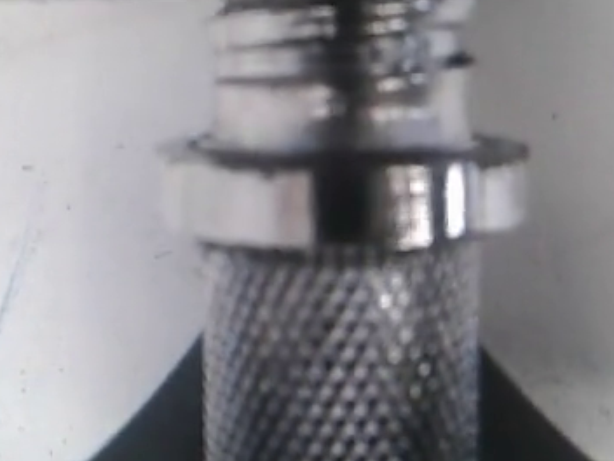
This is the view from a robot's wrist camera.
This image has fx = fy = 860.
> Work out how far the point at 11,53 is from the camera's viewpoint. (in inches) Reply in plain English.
The point at 11,53 appears at a camera distance of 5.8 inches.
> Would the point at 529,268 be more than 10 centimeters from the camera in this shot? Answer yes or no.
yes
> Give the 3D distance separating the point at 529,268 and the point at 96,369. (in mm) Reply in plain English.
The Euclidean distance from the point at 529,268 to the point at 96,369 measures 76 millimeters.
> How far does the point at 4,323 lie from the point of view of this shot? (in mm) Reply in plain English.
The distance between the lens and the point at 4,323 is 157 millimeters.
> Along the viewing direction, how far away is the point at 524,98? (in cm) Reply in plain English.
Measured from the camera, the point at 524,98 is 12.8 centimeters away.
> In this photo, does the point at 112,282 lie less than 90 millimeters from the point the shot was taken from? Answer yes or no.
no
